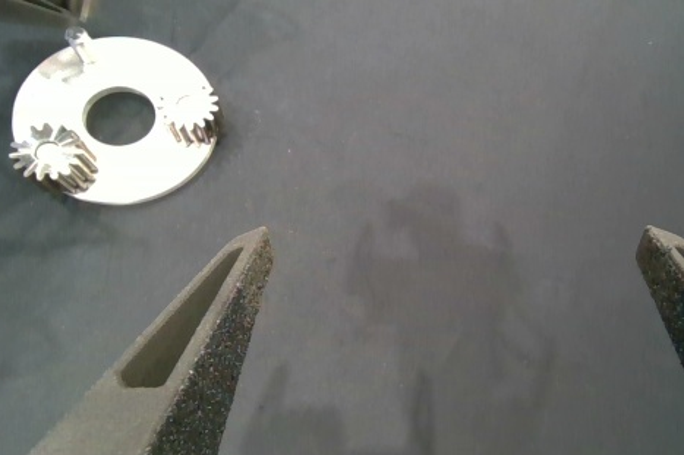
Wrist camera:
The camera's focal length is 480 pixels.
Q1. What would you say the width of the gear at <54, 158> is? A rough figure will do.
A1. 2in

Q2. How far away does the gear at <54, 158> sit from the point where this was shot? A rough figure will do.
A2. 12in

